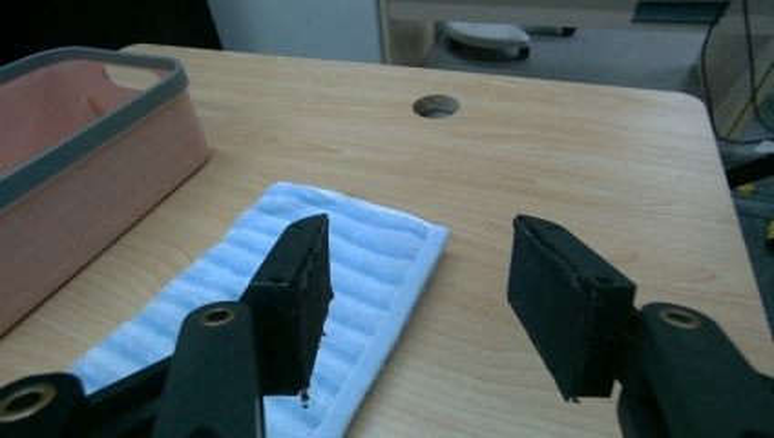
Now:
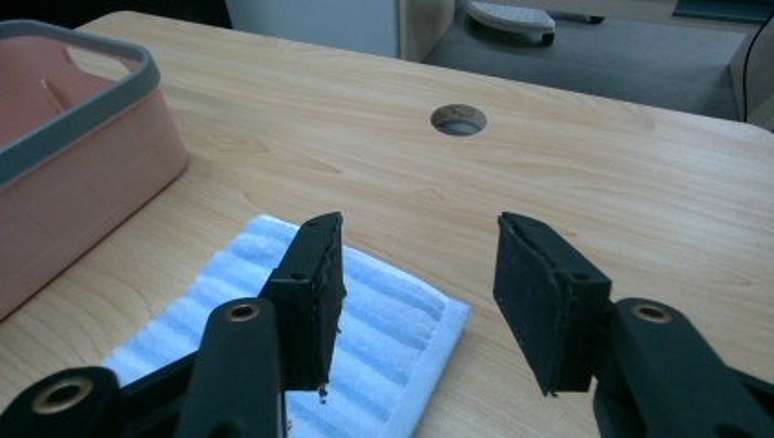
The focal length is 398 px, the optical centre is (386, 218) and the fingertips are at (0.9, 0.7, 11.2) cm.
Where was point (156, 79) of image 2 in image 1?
[185, 82]
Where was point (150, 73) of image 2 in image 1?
[180, 78]
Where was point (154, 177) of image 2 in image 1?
[185, 163]
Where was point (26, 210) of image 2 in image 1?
[81, 192]
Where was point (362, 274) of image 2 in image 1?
[362, 216]
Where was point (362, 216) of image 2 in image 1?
[359, 181]
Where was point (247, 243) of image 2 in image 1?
[268, 202]
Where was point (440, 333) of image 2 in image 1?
[427, 248]
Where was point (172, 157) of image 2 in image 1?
[198, 148]
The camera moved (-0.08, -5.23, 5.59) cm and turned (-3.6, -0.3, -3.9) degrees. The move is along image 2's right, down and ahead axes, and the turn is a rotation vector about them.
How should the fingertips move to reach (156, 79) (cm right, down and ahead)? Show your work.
Same point in image 1: (185, 82)
Lens distortion: small
With the camera's turn undone = (185, 82) rotated by (3.6, 0.3, 3.9) degrees = (193, 40)
Parallax in y = 40 - 79 = -39 px
Pixels from centre = 40 - 218 = -178 px
Depth = (focal length * move down - pixels from centre * move ahead) / parallax = (398 * (-5.23) - (-178) * 5.59) / (-39) = (-2081.54 - (-995.02)) / (-39) = -1086.52 / (-39) = 27.9 cm
Right of the camera ~ -16.3 cm
Down from the camera ~ -9.9 cm
From the fingertips = (right, down, depth) - fingertips = (-16.3, -9.9, 27.9) - (0.9, 0.7, 11.2) = (-17.2, -10.6, 16.7) cm
Between the fingers? no
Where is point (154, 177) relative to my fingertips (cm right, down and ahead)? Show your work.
Same point in image 1: (185, 163)
Lens distortion: small
With the camera's turn undone = (185, 163) rotated by (3.6, 0.3, 3.9) degrees = (190, 124)
Parallax in y = 124 - 177 = -53 px
Pixels from centre = 124 - 218 = -94 px
Depth = (focal length * move down - pixels from centre * move ahead) / parallax = (398 * (-5.23) - (-94) * 5.59) / (-53) = (-2081.54 - (-525.46)) / (-53) = -1556.08 / (-53) = 29.4 cm
Right of the camera ~ -17.3 cm
Down from the camera ~ -3.0 cm
From the fingertips = (right, down, depth) - fingertips = (-17.3, -3.0, 29.4) - (0.9, 0.7, 11.2) = (-18.2, -3.7, 18.2) cm
Between the fingers? no
